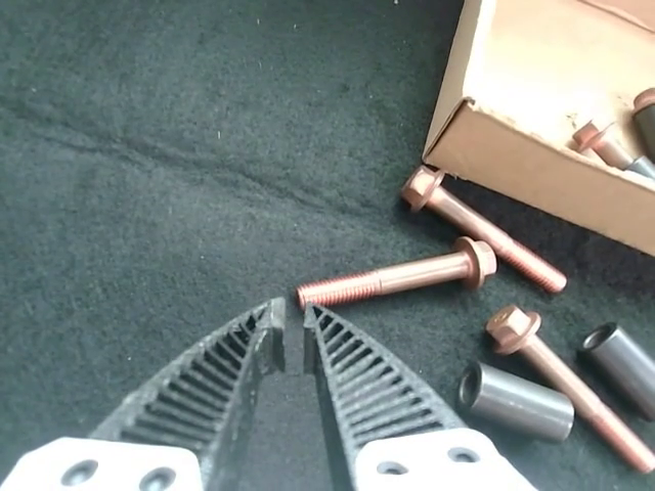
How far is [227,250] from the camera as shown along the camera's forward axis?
15.8cm

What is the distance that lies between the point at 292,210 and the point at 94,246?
66 millimetres

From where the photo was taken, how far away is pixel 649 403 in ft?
0.512

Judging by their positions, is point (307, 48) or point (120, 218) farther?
point (307, 48)

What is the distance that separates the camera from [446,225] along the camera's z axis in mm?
180

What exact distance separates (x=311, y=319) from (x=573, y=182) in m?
0.118

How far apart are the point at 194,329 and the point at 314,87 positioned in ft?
0.354

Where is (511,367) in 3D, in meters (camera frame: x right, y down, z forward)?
(0.067, 0.045, 0.163)

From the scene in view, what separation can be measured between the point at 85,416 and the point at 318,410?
0.067 meters

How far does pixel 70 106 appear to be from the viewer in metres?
0.165

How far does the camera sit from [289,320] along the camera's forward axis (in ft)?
0.502

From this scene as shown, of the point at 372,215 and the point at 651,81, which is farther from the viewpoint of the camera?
the point at 651,81

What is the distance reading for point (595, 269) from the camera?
0.186 metres

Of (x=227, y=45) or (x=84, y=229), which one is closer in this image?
(x=84, y=229)

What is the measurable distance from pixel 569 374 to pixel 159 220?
14.6 cm

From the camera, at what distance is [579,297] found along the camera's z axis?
7.08 inches

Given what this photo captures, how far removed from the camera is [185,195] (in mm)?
162

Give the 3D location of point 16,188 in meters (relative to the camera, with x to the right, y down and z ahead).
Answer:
(-0.098, -0.017, 0.151)

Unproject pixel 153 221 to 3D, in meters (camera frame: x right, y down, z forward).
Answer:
(-0.056, -0.006, 0.156)

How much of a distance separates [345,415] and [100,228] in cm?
10.7

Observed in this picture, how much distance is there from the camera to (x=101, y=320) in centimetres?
14.2
